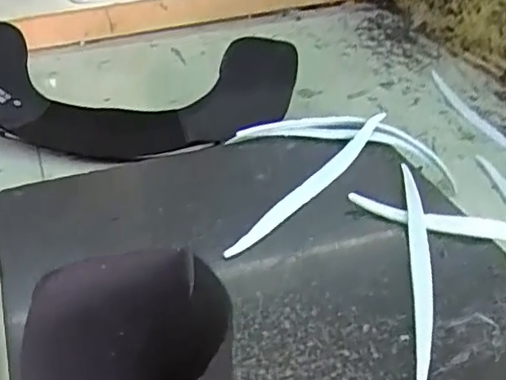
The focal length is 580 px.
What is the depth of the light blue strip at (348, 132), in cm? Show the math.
Opposite edges: (225, 142), (457, 190)
True span: about 19.3 cm
Apparent span = sqrt((457 - 225)^2 + (190 - 142)^2) = 237 px
Distance = focal length * true span / apparent span = 580 * 19.3 / 237 = 47.2 cm
